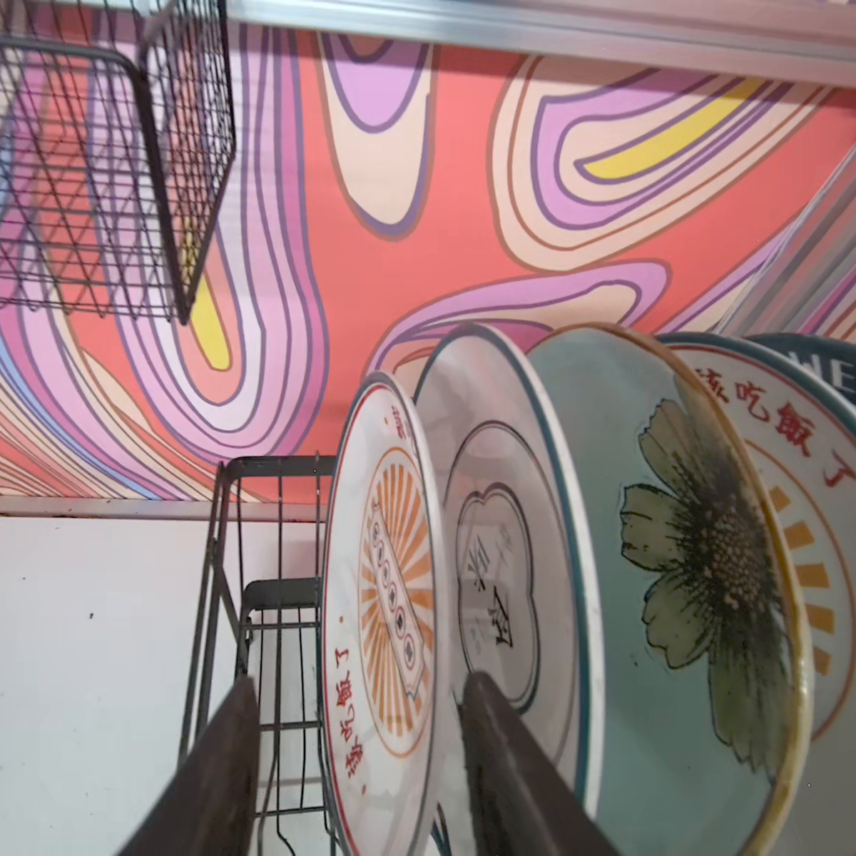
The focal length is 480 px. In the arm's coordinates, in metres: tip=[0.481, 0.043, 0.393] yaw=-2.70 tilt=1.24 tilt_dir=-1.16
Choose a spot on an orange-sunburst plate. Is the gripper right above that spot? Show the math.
Orange-sunburst plate: at (386, 593)
Where the gripper would land: (335, 821)
Gap right in the picture ≈ 0.015 m
Gap up in the picture ≈ 0.066 m
Picture right, in the arm's axes = (cos(yaw), sin(yaw)) = (cos(-2.70), sin(-2.70)) = (-0.904, -0.427)
Picture up, in the arm's axes = (-sin(yaw), cos(yaw)) = (0.427, -0.904)
Move = gap right × picture right + gap up × picture up = 0.015 × (-0.904, -0.427) + 0.066 × (0.427, -0.904) = (0.015, -0.066) m
Target = tip + move = (0.481, 0.043) + (0.015, -0.066) = (0.496, -0.023) m
Distance to move = √(0.015² + (-0.066)²) = 0.068 m
Lined up (within 0.02 m)? 0.068 ≥ 0.02, so no
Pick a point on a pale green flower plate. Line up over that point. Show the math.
Pale green flower plate: at (660, 555)
Where the gripper would land: (335, 821)
Gap right in the picture ≈ 0.104 m
Gap up in the picture ≈ 0.059 m
Picture right, in the arm's axes = (cos(yaw), sin(yaw)) = (cos(-2.70), sin(-2.70)) = (-0.904, -0.427)
Picture up, in the arm's axes = (-sin(yaw), cos(yaw)) = (0.427, -0.904)
Move = gap right × picture right + gap up × picture up = 0.104 × (-0.904, -0.427) + 0.059 × (0.427, -0.904) = (-0.069, -0.098) m
Target = tip + move = (0.481, 0.043) + (-0.069, -0.098) = (0.412, -0.055) m
Distance to move = √((-0.069)² + (-0.098)²) = 0.120 m
Already lined up (within 0.02 m)? 0.120 ≥ 0.02, so no
